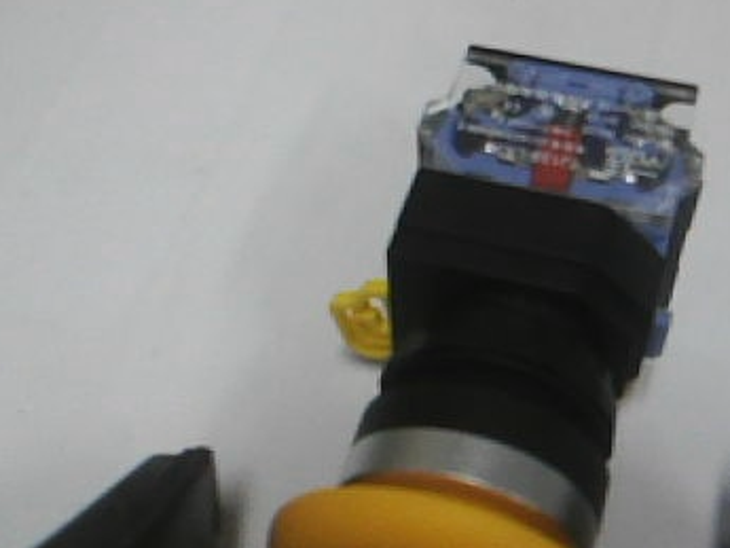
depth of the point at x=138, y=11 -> ~0.194 metres
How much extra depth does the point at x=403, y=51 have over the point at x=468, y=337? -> ~0.070 metres
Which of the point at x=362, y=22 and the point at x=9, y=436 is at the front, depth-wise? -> the point at x=9, y=436
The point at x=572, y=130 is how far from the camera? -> ~0.131 metres
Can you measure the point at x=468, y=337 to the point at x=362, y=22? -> ~0.092 metres
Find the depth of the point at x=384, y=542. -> ~0.097 metres
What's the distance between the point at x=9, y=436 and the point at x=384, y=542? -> ~0.070 metres
